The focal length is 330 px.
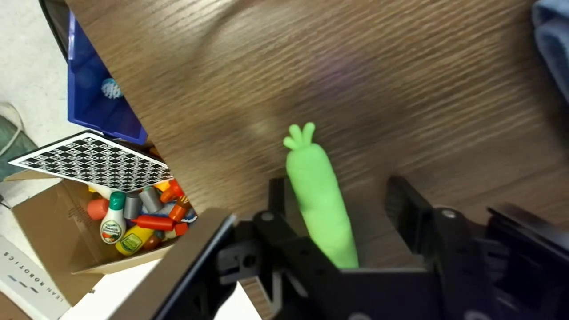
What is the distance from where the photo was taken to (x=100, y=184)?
0.709m

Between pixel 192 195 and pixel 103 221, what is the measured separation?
718 millimetres

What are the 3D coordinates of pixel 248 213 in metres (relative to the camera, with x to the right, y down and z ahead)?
(-0.019, 0.027, 0.172)

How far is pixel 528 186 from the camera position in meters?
0.153

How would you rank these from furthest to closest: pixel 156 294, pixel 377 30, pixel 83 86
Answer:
pixel 83 86 > pixel 377 30 > pixel 156 294

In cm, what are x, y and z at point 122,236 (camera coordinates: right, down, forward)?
(-38.9, 18.1, 78.4)

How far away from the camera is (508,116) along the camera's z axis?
0.472 feet

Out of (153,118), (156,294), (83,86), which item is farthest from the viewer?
(83,86)

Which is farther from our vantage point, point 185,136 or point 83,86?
point 83,86

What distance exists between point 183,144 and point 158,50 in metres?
0.045

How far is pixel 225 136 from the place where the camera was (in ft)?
0.523

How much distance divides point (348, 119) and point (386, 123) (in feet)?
0.058

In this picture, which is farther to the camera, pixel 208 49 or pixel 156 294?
pixel 208 49

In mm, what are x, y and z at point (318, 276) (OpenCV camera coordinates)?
(9, 30, 84)

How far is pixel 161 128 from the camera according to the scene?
161 millimetres

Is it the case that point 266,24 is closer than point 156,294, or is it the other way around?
point 156,294

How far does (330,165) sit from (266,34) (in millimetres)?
67

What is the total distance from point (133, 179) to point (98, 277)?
0.890 ft

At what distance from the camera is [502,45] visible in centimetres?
13.5

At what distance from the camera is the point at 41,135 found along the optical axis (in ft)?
2.792

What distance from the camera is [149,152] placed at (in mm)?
647

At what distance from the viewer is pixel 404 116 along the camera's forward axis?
148 mm

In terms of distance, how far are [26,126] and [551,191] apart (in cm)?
105.8
